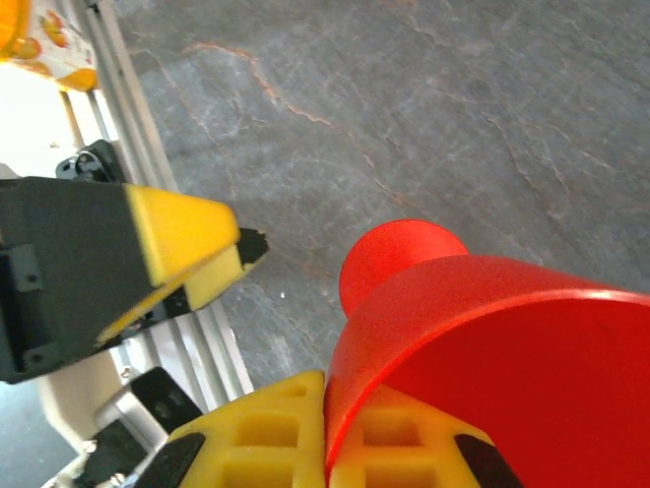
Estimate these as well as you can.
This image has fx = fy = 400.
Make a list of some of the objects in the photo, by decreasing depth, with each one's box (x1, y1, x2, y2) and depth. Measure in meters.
aluminum profile rail: [61, 0, 253, 412], 0.371 m
orange and white package: [0, 0, 96, 90], 0.345 m

